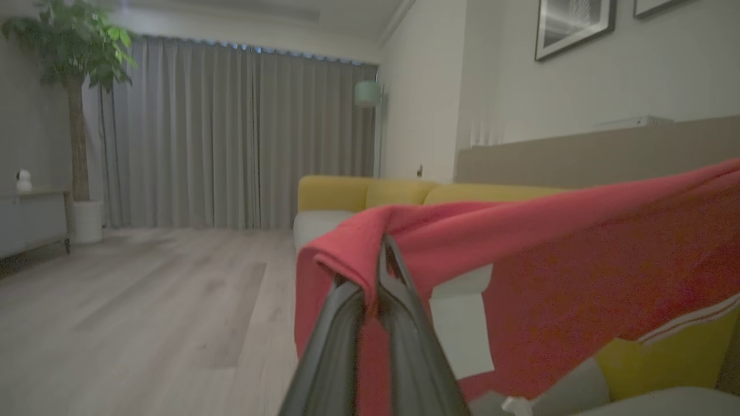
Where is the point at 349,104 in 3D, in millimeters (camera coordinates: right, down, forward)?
(-244, -1402, 3417)

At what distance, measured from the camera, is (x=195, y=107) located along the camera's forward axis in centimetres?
301.2

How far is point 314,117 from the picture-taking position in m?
3.326

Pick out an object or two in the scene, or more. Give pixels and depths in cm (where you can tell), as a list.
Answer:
- red garment (549, 271)
- yellow sofa (358, 193): 268.2 cm

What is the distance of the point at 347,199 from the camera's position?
2684mm

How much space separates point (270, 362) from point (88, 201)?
251.9 cm

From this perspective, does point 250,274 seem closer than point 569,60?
No

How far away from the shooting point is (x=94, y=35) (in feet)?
6.706

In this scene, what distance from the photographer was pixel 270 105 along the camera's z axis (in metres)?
3.191

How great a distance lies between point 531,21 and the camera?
1523mm

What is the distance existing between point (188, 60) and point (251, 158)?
3.863ft

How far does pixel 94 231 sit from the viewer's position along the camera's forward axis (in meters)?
2.328

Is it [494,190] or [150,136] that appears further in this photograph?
[150,136]

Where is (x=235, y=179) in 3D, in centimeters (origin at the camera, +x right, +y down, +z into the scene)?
(-152.8, -47.1, 321.6)

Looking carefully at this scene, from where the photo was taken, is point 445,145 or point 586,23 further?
point 445,145

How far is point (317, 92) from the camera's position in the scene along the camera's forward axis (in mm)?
3299

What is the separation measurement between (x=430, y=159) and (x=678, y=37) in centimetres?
137.4

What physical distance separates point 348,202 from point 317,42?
1.954m
